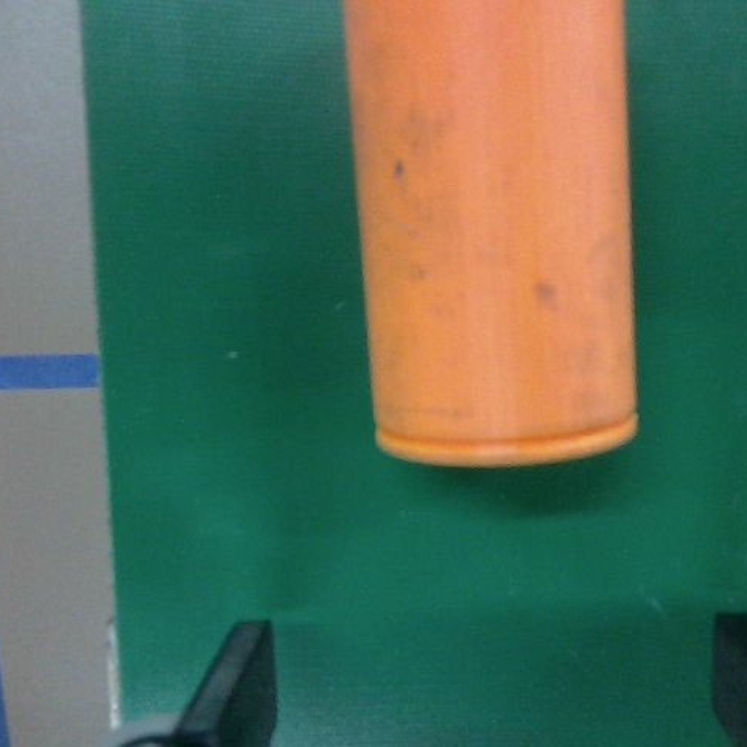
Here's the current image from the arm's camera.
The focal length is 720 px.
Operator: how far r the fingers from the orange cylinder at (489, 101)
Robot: My estimate: 0.111 m.
